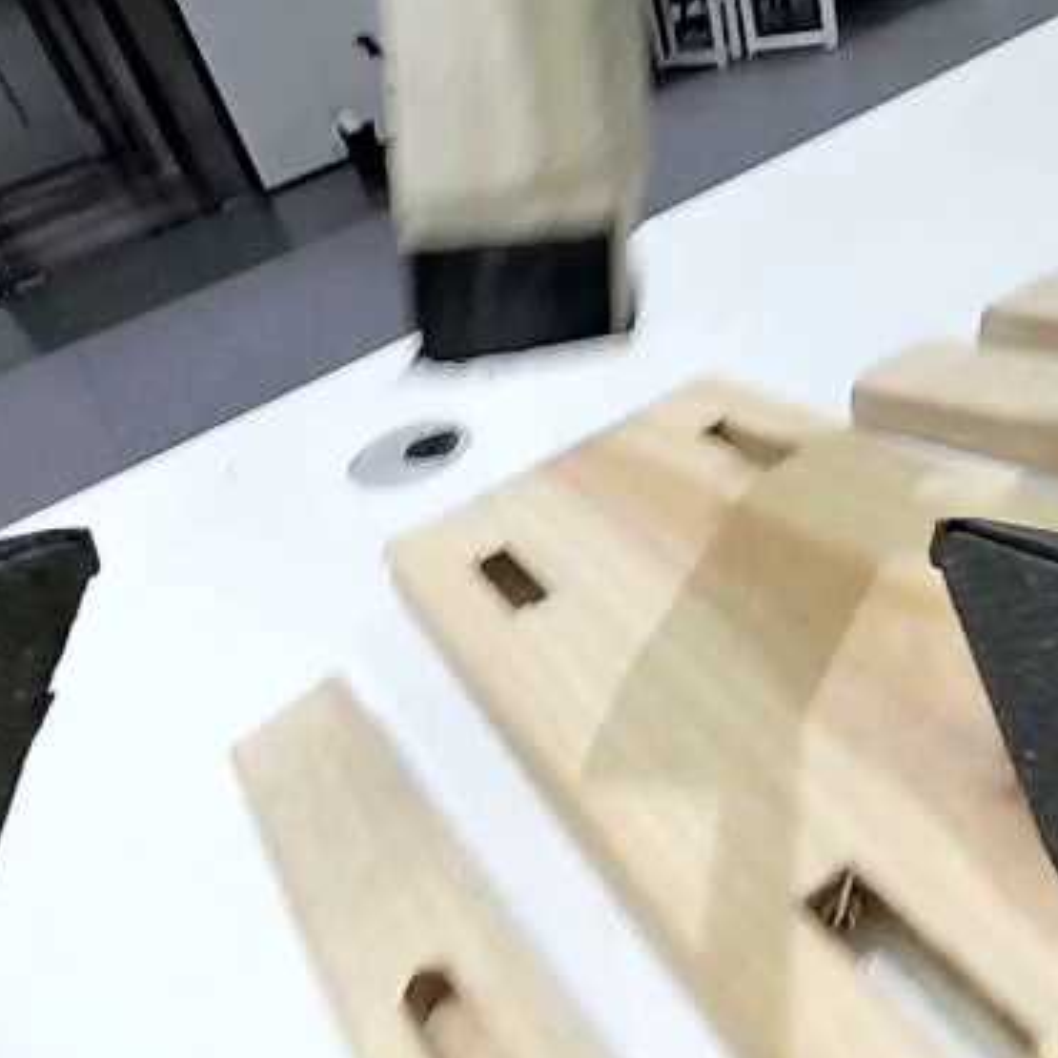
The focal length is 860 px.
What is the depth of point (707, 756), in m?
0.192
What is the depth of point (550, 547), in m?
0.273
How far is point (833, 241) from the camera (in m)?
0.445
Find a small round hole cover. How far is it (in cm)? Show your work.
Location: (418, 450)
Endpoints: (349, 469), (471, 439)
Apparent size = sqrt((471 - 349)^2 + (469 - 439)^2) = 126 px
Actual size: about 5.8 cm
Depth = focal length * actual size / apparent size = 860 * 5.8 / 126 = 39.6 cm
